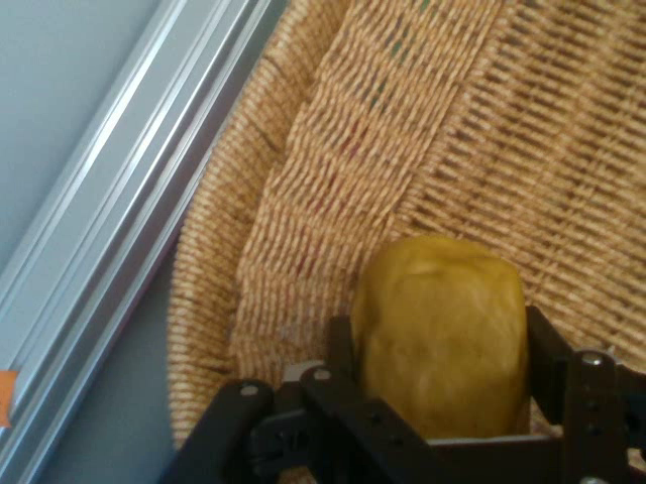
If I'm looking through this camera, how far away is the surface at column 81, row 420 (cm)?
Roughly 37.1 cm
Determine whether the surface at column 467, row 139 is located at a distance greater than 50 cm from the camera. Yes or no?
No
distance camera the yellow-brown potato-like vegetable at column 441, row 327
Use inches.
Roughly 6.1 in
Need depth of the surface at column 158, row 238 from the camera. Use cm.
Roughly 37.3 cm
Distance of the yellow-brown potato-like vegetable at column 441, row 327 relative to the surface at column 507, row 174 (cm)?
Roughly 9.2 cm
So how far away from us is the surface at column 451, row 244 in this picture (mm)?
Roughly 181 mm
